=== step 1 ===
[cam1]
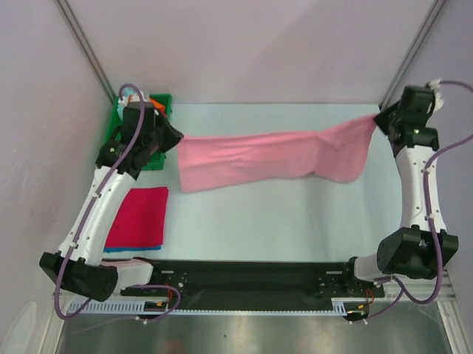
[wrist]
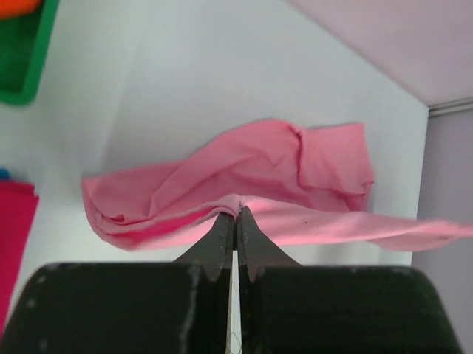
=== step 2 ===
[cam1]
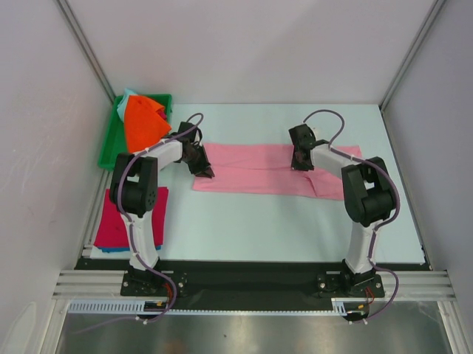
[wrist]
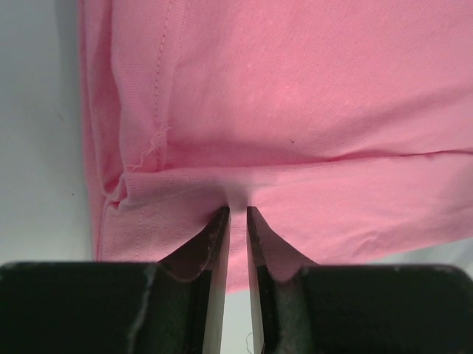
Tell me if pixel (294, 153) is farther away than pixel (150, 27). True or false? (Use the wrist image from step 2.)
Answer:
True
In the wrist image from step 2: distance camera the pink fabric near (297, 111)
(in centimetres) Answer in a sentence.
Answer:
The camera sees the pink fabric near (297, 111) at a depth of 13.0 cm.
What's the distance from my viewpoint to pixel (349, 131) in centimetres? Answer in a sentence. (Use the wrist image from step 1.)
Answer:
From where the picture was taken, pixel (349, 131) is about 64.8 cm away.
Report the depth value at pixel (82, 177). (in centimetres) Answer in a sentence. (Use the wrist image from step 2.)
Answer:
Pixel (82, 177) is at a depth of 11.0 cm.
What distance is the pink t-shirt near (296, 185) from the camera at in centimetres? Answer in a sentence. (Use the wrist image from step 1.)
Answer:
Measured from the camera, the pink t-shirt near (296, 185) is 55.5 cm away.
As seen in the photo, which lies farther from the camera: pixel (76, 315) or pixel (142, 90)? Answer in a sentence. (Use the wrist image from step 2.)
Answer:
Of pixel (76, 315) and pixel (142, 90), the one with the larger depth is pixel (142, 90).
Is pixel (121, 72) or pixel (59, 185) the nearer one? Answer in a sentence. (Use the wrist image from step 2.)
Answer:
Between pixel (59, 185) and pixel (121, 72), the nearer to the camera turns out to be pixel (121, 72).
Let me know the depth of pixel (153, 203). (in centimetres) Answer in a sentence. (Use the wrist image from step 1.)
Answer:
The distance between the lens and pixel (153, 203) is 40.6 cm.
